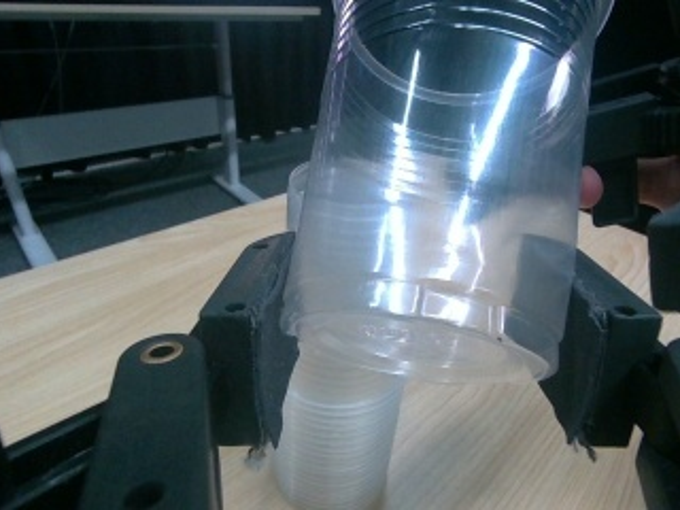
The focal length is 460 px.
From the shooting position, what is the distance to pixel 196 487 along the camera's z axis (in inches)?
1.89

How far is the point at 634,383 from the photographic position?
0.07 meters

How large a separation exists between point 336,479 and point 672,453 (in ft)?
0.64

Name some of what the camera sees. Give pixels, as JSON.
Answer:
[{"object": "clear cup", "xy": [447, 192]}]

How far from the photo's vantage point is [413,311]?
69mm

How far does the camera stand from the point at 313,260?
8.0cm

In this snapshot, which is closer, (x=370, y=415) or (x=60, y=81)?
(x=370, y=415)

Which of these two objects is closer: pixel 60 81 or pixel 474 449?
pixel 474 449

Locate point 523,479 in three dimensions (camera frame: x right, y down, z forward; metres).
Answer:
(0.112, 0.137, 0.274)

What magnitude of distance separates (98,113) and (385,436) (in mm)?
1595

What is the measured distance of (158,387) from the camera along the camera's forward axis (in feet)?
0.21

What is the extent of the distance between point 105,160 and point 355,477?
2121 mm

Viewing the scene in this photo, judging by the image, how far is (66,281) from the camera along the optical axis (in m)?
0.42

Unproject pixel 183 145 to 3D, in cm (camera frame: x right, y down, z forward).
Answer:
(-71.7, -50.5, 216.8)

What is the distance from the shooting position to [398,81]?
7.7cm

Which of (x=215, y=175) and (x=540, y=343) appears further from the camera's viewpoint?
(x=215, y=175)

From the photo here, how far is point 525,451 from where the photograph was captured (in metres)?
0.29

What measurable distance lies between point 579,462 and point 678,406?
0.896ft
